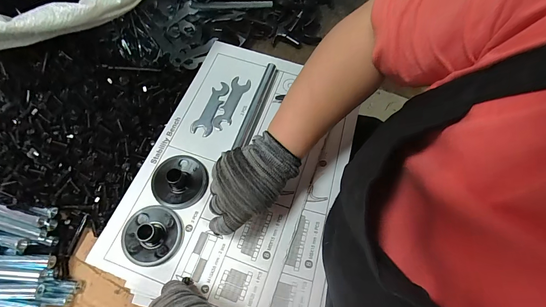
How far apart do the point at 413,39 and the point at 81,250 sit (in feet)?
1.54

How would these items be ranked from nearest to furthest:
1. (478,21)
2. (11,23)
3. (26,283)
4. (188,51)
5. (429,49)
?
(478,21), (429,49), (11,23), (26,283), (188,51)

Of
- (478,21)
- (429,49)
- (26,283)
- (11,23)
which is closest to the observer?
(478,21)

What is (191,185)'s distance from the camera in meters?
0.38

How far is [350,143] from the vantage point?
1.347 feet

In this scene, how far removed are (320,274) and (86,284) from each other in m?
0.30

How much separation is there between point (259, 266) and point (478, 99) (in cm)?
27.4

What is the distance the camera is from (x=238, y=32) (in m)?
0.52

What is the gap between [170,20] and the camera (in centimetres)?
52.6

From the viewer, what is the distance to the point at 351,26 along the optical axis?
0.32m

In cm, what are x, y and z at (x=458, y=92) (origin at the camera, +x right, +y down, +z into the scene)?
(13.8, -4.6, 21.1)

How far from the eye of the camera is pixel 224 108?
430 mm

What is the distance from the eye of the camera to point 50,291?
0.35m

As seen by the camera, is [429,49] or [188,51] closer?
[429,49]

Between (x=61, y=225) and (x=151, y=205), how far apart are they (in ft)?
0.41

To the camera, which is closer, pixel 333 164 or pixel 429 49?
pixel 429 49

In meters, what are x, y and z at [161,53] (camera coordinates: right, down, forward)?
(-0.193, -0.172, 0.493)

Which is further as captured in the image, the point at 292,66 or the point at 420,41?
the point at 292,66

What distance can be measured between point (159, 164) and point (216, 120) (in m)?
0.10

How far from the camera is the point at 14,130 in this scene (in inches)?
13.84

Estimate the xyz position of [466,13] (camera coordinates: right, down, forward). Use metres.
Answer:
(0.149, -0.107, 0.219)

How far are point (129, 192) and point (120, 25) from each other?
26.3cm

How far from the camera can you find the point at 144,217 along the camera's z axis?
361 mm
